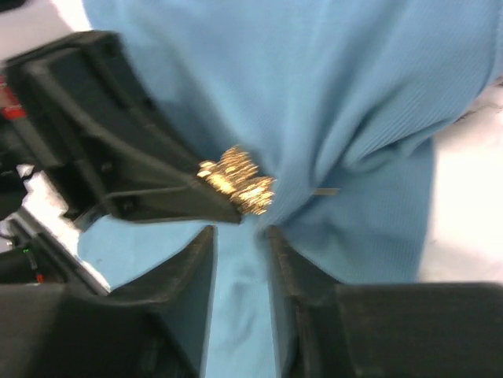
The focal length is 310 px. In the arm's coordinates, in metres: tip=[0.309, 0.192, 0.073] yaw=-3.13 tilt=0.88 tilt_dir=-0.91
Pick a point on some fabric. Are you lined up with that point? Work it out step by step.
Fabric: pixel (335, 90)
Going straight down, the gripper lands at: (293, 208)
Gap right in the image ≈ 0.030 m
Gap up in the image ≈ 0.066 m
Image right, in the arm's axes = (cos(yaw), sin(yaw)) = (cos(-3.13), sin(-3.13)) = (-1.000, -0.012)
Image up, in the arm's axes = (-sin(yaw), cos(yaw)) = (0.012, -1.000)
Move = gap right × image right + gap up × image up = 0.030 × (-1.000, -0.012) + 0.066 × (0.012, -1.000) = (-0.029, -0.066) m
Target = tip + move = (0.309, 0.192) + (-0.029, -0.066) = (0.280, 0.126) m
Distance to move = √((-0.029)² + (-0.066)²) = 0.072 m
Lined up (within 0.02 m)? 0.072 ≥ 0.02, so no
